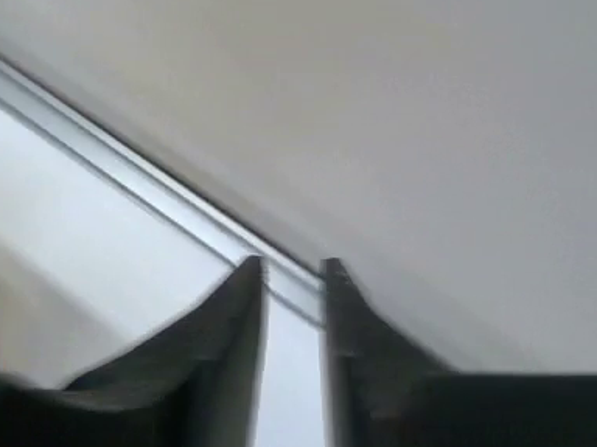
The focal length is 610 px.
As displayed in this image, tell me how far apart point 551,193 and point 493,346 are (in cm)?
20.5

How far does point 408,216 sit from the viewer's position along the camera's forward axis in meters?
0.480

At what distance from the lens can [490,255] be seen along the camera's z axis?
18.11 inches

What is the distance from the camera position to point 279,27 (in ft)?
1.357

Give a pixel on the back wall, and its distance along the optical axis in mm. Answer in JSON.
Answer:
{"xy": [504, 58], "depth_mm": 334}

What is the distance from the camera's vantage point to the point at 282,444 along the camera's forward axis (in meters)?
0.529

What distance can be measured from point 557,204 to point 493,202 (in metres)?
0.044

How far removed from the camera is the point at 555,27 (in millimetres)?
304

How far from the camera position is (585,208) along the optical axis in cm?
37.7

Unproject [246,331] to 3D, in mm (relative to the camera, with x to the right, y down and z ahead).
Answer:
(-10, 20, 115)

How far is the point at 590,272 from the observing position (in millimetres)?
413

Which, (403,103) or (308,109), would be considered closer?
(403,103)

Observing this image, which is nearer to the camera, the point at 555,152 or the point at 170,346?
the point at 170,346

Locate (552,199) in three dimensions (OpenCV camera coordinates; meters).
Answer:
(0.163, -0.016, 0.387)

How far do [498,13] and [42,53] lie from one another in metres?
0.488

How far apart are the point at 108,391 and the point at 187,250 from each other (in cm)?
54.1

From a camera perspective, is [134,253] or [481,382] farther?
[134,253]

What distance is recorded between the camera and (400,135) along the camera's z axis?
0.423 metres
